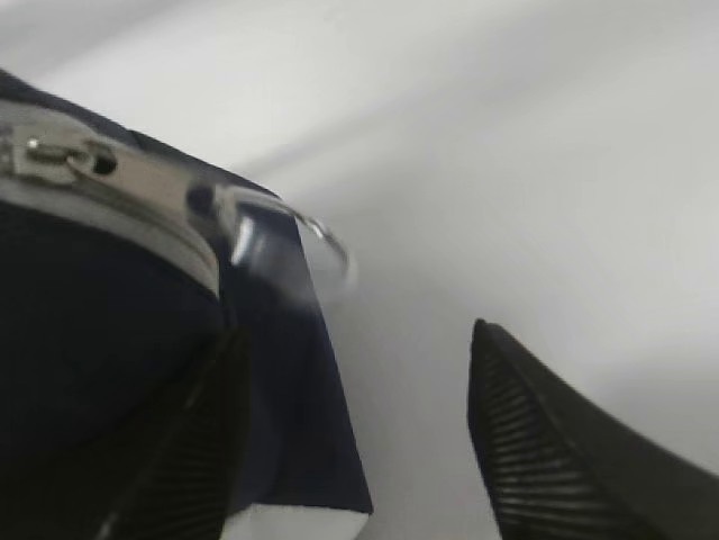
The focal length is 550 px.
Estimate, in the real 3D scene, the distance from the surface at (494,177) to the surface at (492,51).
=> ~78 mm
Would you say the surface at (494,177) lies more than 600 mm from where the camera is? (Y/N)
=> N
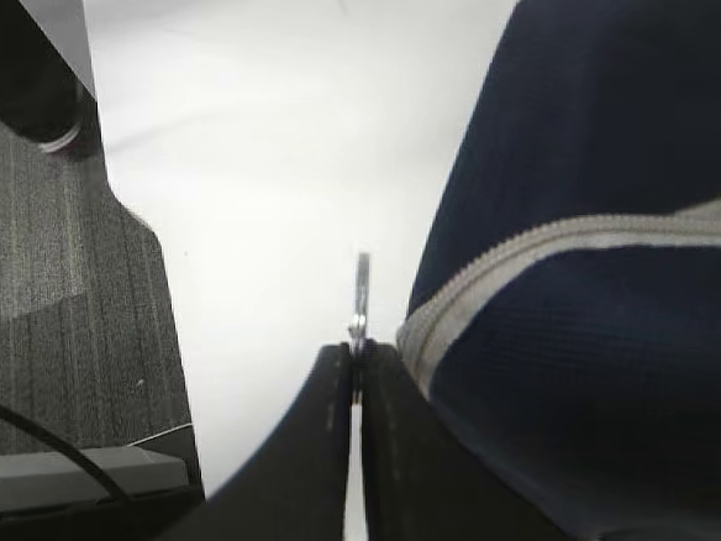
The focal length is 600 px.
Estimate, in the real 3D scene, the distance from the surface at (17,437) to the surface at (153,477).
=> ~433 mm
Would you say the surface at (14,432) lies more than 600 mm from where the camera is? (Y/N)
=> Y
